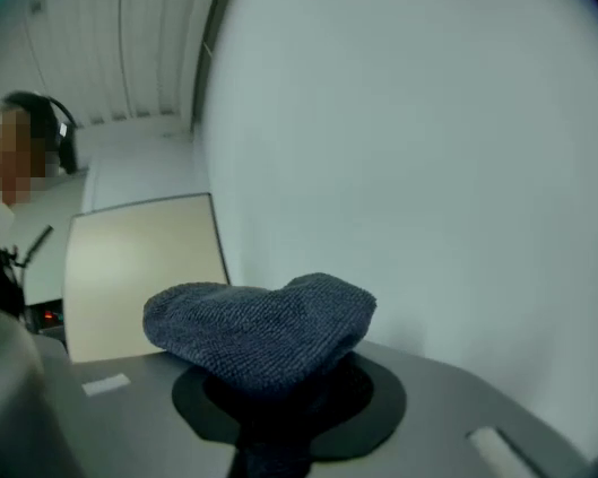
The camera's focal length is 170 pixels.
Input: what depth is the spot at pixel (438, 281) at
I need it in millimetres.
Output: 122 millimetres.
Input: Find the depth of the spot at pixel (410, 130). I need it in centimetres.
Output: 12.2 centimetres.
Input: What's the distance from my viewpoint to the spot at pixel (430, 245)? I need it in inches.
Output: 5.0 inches.
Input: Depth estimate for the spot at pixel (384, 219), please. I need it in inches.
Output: 6.3 inches.
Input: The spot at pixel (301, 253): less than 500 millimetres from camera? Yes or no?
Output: Yes.
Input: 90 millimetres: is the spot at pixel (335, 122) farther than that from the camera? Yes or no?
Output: Yes.
